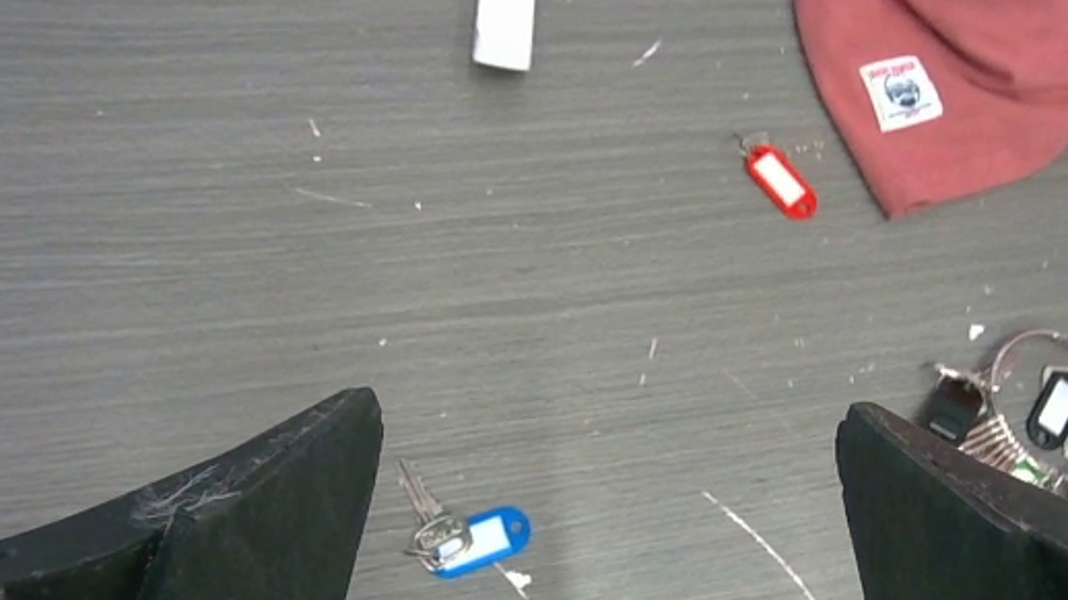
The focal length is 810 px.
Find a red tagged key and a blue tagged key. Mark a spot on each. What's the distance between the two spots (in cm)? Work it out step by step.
Red tagged key: pixel (772, 168), depth ≈ 44.6 cm
Blue tagged key: pixel (497, 532), depth ≈ 36.3 cm
Gap across the image ≈ 22.7 cm
Depth gap = 44.6 - 36.3 = 8.3 cm
Distance = √(gap across the image² + depth gap²) = √(22.7² + 8.3²) = 24.2 cm
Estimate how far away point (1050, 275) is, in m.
0.464
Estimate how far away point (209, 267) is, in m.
0.379
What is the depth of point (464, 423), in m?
0.378
